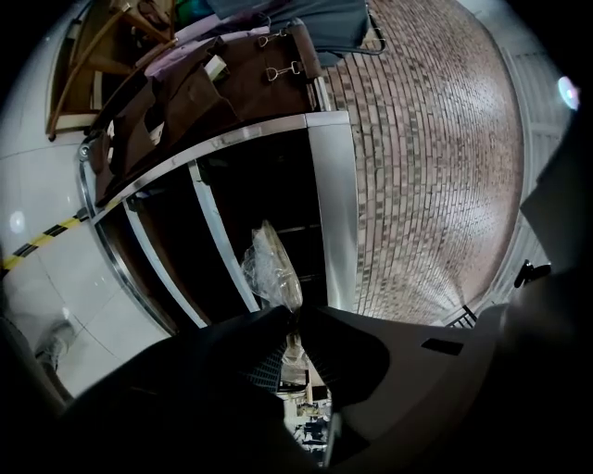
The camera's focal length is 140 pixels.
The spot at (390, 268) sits 0.987 metres from the camera.
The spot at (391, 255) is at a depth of 0.936 metres.
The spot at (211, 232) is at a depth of 0.289 metres.
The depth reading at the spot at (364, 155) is 0.657 metres.
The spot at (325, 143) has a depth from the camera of 0.211 metres.
